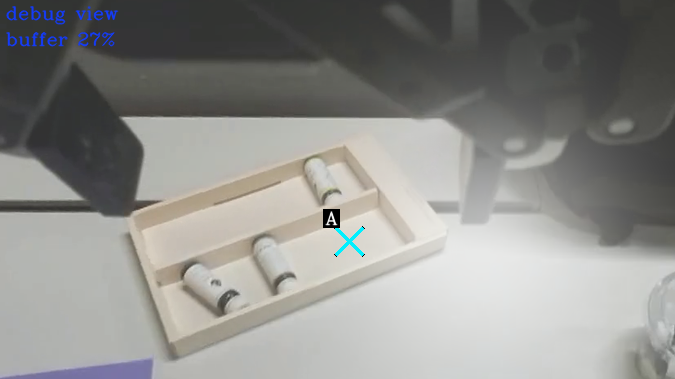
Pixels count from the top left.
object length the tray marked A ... 285 millimeters
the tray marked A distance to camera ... 633 millimeters
